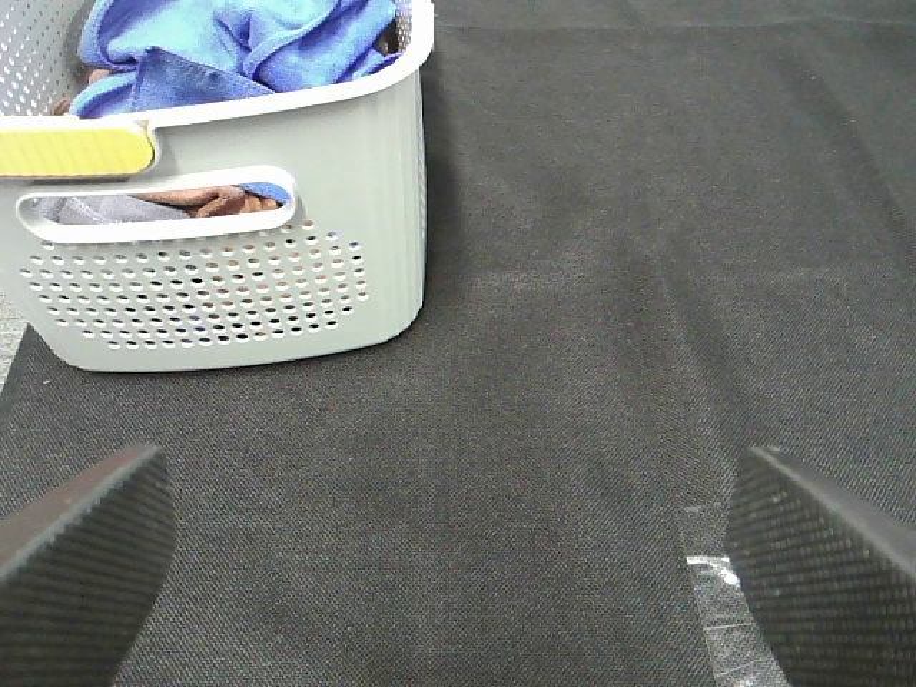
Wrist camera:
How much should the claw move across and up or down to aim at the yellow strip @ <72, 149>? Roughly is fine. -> Left 6 in and up 1 in
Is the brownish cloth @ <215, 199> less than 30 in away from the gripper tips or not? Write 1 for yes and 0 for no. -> 1
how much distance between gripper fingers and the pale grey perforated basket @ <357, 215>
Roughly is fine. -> 10 in
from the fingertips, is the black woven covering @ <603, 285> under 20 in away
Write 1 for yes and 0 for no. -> 1
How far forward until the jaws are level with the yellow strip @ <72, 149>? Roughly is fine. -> 7 in
